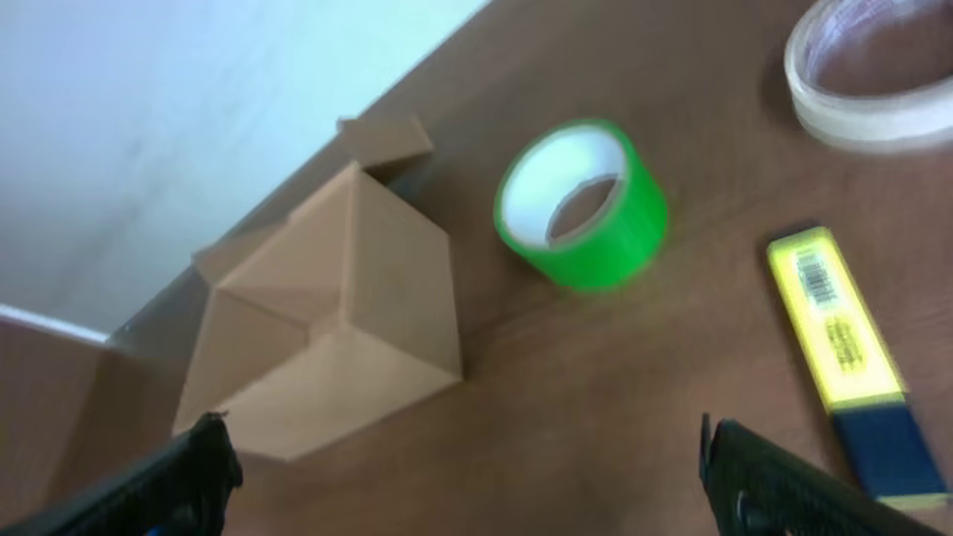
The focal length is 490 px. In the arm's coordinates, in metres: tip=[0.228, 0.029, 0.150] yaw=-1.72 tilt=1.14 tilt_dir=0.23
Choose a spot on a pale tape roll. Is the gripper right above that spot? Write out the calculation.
Pale tape roll: pixel (895, 121)
Where the gripper would land: (716, 515)
Gap right in the picture: about 0.118 m
Gap up in the picture: about 0.146 m
Picture right, in the arm's axes = (cos(yaw), sin(yaw)) = (cos(-1.72), sin(-1.72)) = (-0.149, -0.989)
Picture up, in the arm's axes = (-sin(yaw), cos(yaw)) = (0.989, -0.149)
Move = gap right * picture right + gap up * picture up = 0.118 * (-0.149, -0.989) + 0.146 * (0.989, -0.149) = (0.127, -0.138) m
New position = tip + move = (0.228, 0.029) + (0.127, -0.138) = (0.355, -0.109) m
Distance to move = sqrt(0.127^2 + (-0.138)^2) = 0.188 m
Lined up (within 0.02 m)? 0.188 >= 0.02, so no
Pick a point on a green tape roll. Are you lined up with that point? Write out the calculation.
Green tape roll: pixel (581, 155)
Where the gripper would land: (716, 515)
Gap right in the picture: about -0.021 m
Gap up in the picture: about 0.202 m
Picture right, in the arm's axes = (cos(yaw), sin(yaw)) = (cos(-1.72), sin(-1.72)) = (-0.149, -0.989)
Picture up, in the arm's axes = (-sin(yaw), cos(yaw)) = (0.989, -0.149)
Move = gap right * picture right + gap up * picture up = -0.021 * (-0.149, -0.989) + 0.202 * (0.989, -0.149) = (0.203, -0.009) m
New position = tip + move = (0.228, 0.029) + (0.203, -0.009) = (0.431, 0.020) m
Distance to move = sqrt(0.203^2 + (-0.009)^2) = 0.203 m
Lined up (within 0.02 m)? 0.203 >= 0.02, so no
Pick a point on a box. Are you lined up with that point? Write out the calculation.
Box: pixel (329, 344)
Where the gripper would land: (716, 515)
Gap right in the picture: about -0.163 m
Gap up in the picture: about 0.091 m
Picture right, in the arm's axes = (cos(yaw), sin(yaw)) = (cos(-1.72), sin(-1.72)) = (-0.149, -0.989)
Picture up, in the arm's axes = (-sin(yaw), cos(yaw)) = (0.989, -0.149)
Move = gap right * picture right + gap up * picture up = -0.163 * (-0.149, -0.989) + 0.091 * (0.989, -0.149) = (0.114, 0.148) m
New position = tip + move = (0.228, 0.029) + (0.114, 0.148) = (0.342, 0.177) m
Distance to move = sqrt(0.114^2 + 0.148^2) = 0.187 m
Lined up (within 0.02 m)? 0.187 >= 0.02, so no
